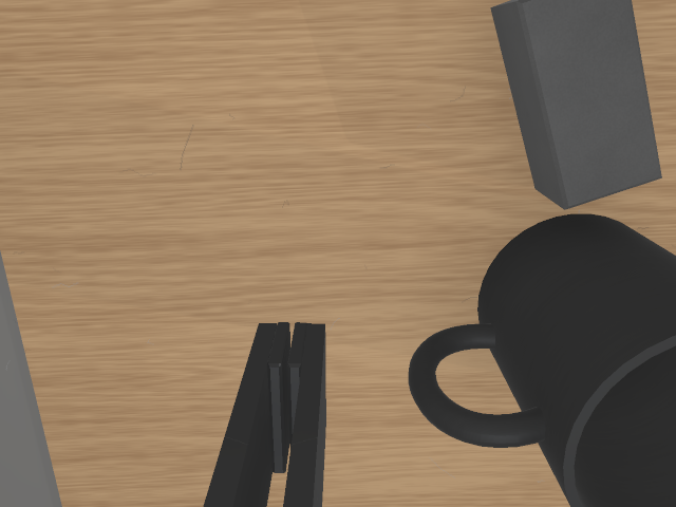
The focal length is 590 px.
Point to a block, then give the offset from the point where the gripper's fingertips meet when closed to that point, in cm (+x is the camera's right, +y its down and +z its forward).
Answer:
(579,96), offset (8.8, -7.6, 7.7)

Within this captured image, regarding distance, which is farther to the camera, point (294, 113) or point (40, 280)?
point (40, 280)

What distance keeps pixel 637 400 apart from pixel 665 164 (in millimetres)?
96

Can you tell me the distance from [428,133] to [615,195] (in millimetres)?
82

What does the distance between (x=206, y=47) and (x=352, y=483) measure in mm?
209

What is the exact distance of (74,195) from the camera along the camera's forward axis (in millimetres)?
241

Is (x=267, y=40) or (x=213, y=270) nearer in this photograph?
(x=267, y=40)

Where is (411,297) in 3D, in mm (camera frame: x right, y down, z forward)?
(32, 19, 257)

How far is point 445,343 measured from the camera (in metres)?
0.227

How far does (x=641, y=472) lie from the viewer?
0.208m

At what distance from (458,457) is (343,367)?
0.075 m

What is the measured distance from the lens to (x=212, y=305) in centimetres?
25.8

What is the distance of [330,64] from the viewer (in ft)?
0.738

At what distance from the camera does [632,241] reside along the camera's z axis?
0.210m

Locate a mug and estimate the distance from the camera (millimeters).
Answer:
(567, 356), 172 millimeters

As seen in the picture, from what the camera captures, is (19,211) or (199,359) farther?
(199,359)

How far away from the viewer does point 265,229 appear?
0.808 ft

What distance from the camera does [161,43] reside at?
0.729 feet

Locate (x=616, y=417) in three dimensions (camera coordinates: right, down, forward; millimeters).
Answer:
(112, 66, 237)
